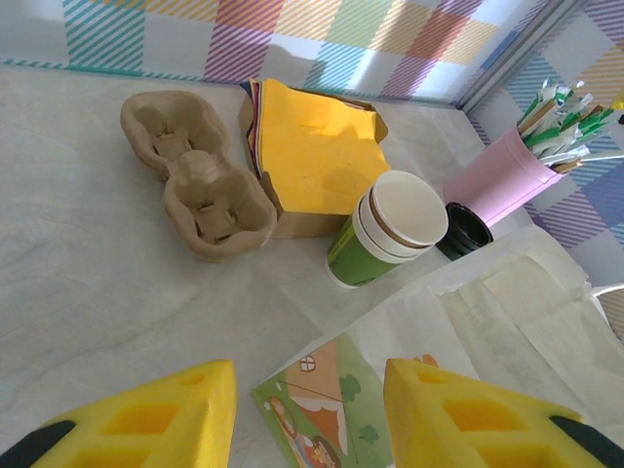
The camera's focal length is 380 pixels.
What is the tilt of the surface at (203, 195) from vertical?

around 14 deg

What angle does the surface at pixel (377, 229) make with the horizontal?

around 85 deg

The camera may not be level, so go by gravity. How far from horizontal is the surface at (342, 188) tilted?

around 5 deg

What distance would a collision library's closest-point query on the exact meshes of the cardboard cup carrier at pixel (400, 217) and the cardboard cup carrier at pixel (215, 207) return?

around 7.0 centimeters

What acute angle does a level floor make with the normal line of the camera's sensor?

around 50 deg

